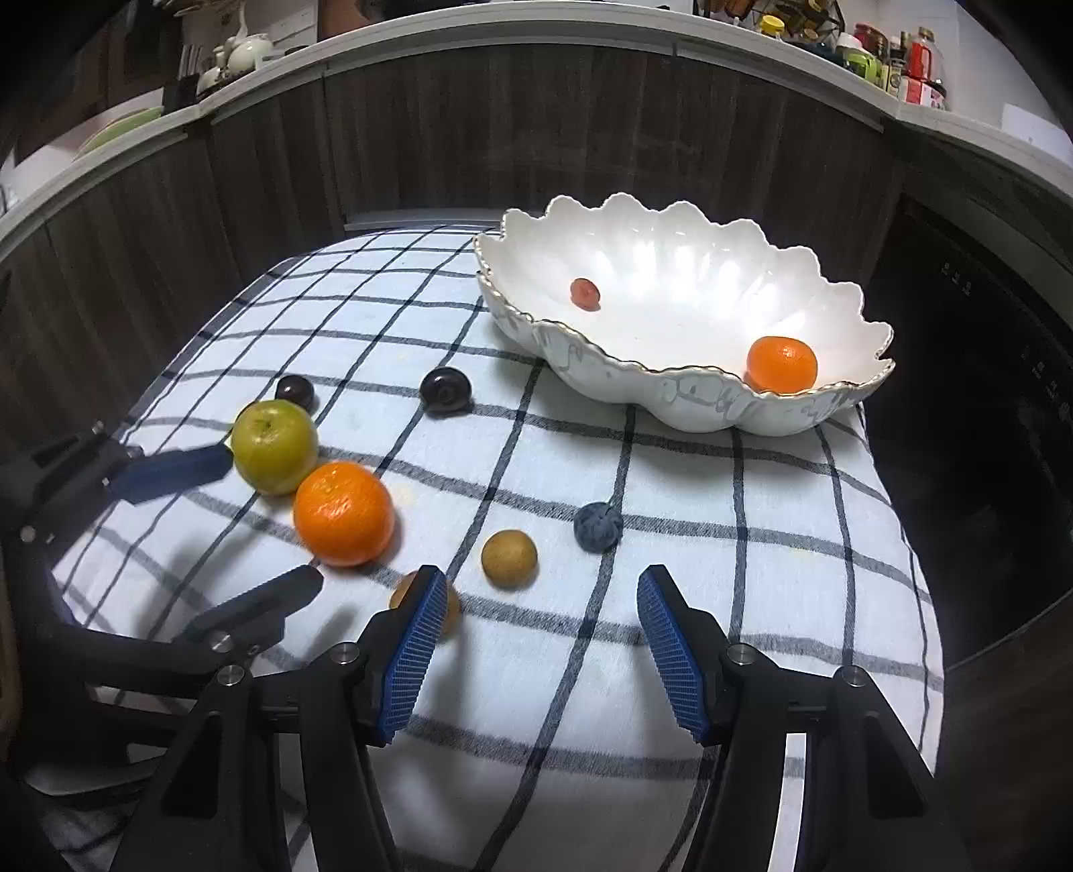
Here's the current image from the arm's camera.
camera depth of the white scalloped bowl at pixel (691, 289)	0.325 m.
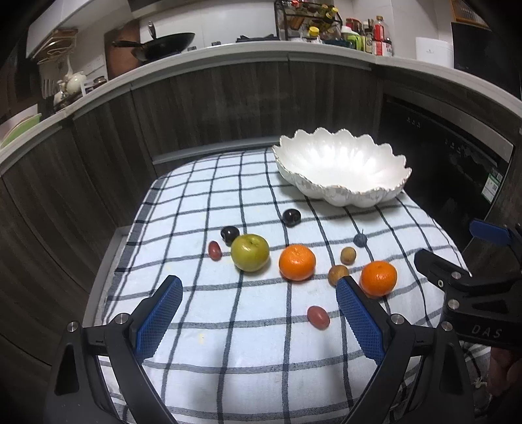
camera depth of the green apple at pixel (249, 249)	0.234 m.
